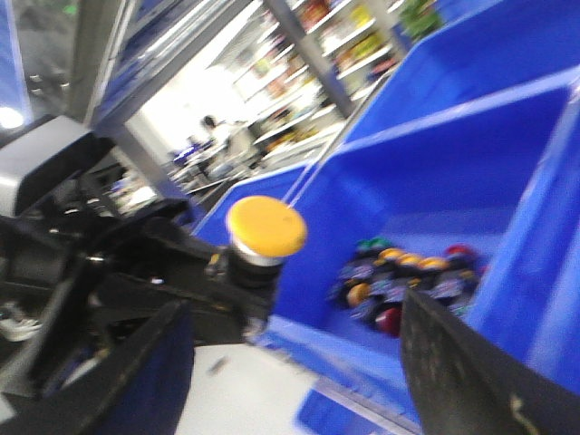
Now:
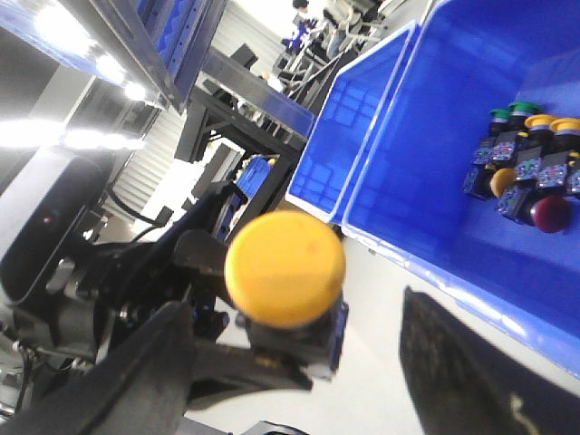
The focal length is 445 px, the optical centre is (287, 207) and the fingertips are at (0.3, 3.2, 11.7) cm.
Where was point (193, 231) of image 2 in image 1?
[162, 218]
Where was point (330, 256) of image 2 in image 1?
[299, 227]
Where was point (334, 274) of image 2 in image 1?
[300, 236]
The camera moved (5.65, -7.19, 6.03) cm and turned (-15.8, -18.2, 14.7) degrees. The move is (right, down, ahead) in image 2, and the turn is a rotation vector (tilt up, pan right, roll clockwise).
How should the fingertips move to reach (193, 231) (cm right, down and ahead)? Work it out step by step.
Match in image 1: (162, 218)
Lens distortion: small
With the camera's turn undone = (162, 218) rotated by (15.8, 18.2, -14.7) degrees = (296, 108)
Parallax in y = 108 − 231 = -123 px
Pixels from centre = 108 − 207 = -99 px
Depth = (focal length × move down − pixels from centre × move ahead) / parallax = (445 × (-7.19) − (-99) × 6.03) / (-123) = (-3199.55 − (-596.97)) / (-123) = -2602.58 / (-123) = 21.2 cm
Right of the camera = (x − centre x) × depth / focal length = (193 − 287) × 21.2 / 445 = -4.5 cm
Down from the camera = (y − centre y) × depth / focal length = (231 − 207) × 21.2 / 445 = 1.1 cm
Offset = (right, down, depth) − fingertips = (-4.5, 1.1, 21.2) − (0.3, 3.2, 11.7) = (-4.8, -2.1, 9.5) cm
Would the fingertips close on that exact spot? no
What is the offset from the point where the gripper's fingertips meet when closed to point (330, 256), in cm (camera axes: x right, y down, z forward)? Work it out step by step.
Match in image 1: (299, 227)
Lens distortion: small
With the camera's turn undone = (299, 227) rotated by (15.8, 18.2, -14.7) degrees = (437, 76)
Parallax in y = 76 − 256 = -180 px
Pixels from centre = 76 − 207 = -131 px
Depth = (focal length × move down − pixels from centre × move ahead) / parallax = (445 × (-7.19) − (-131) × 6.03) / (-180) = (-3199.55 − (-789.93)) / (-180) = -2409.62 / (-180) = 13.4 cm
Right of the camera = (x − centre x) × depth / focal length = (330 − 287) × 13.4 / 445 = 1.3 cm
Down from the camera = (y − centre y) × depth / focal length = (256 − 207) × 13.4 / 445 = 1.5 cm
Offset = (right, down, depth) − fingertips = (1.3, 1.5, 13.4) − (0.3, 3.2, 11.7) = (1.0, -1.7, 1.7) cm
Would the fingertips close on that exact spot? no
